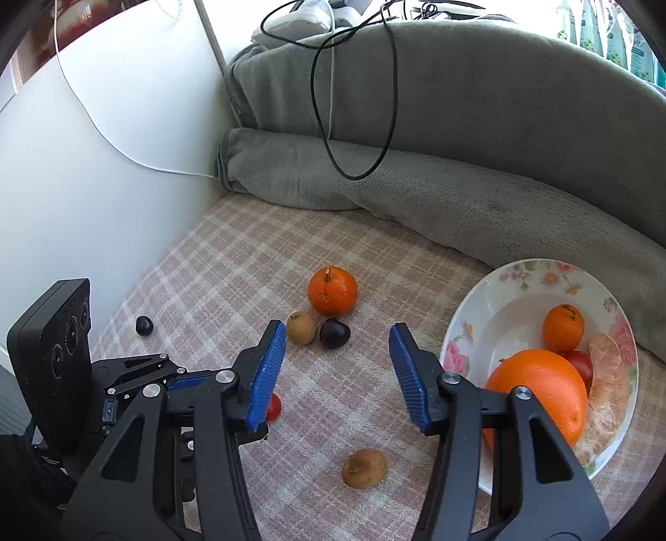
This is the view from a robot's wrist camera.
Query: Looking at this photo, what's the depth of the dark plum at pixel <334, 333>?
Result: 18.6cm
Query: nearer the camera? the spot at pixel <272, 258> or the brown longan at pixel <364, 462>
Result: The brown longan at pixel <364, 462>
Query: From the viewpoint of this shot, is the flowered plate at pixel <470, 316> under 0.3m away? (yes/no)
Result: Yes
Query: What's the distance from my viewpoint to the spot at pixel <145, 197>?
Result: 30.5cm
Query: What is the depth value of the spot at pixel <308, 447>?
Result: 14.6cm
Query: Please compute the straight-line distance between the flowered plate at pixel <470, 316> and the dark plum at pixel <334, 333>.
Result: 9.9cm
